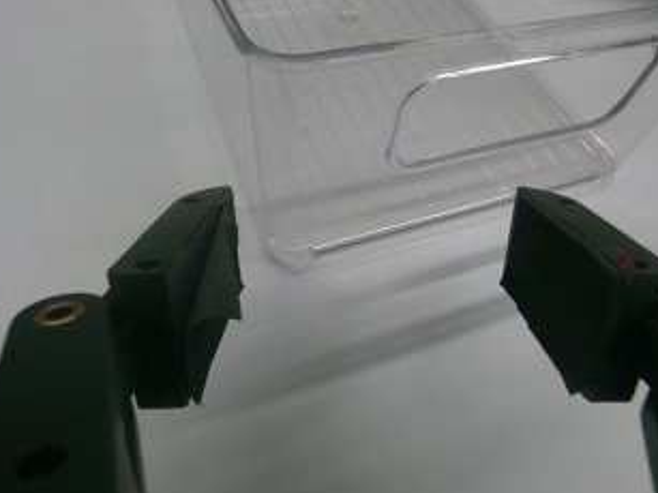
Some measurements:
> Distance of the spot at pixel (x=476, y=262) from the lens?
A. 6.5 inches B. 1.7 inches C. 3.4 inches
A. 6.5 inches
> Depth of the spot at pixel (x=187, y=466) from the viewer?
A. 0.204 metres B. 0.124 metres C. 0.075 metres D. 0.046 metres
B. 0.124 metres
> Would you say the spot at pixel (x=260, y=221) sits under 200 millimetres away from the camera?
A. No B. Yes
B. Yes
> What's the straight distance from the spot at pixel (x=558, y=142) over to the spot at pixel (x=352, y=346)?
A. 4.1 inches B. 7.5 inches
A. 4.1 inches
